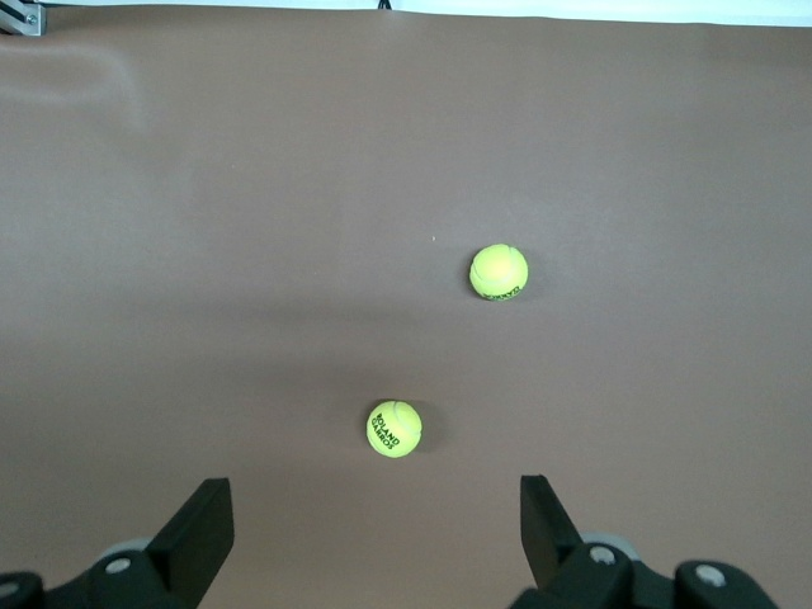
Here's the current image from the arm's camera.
<question>If the gripper ignored the item closer to the image's top edge, which of the plain ball at (x=497, y=272) or the printed ball at (x=395, y=428) would it pick?</question>
<answer>the printed ball</answer>
<question>To close the horizontal gap between the plain ball at (x=497, y=272) and the gripper by moving only the gripper, should it be shifted right or left?</question>
<answer>right</answer>
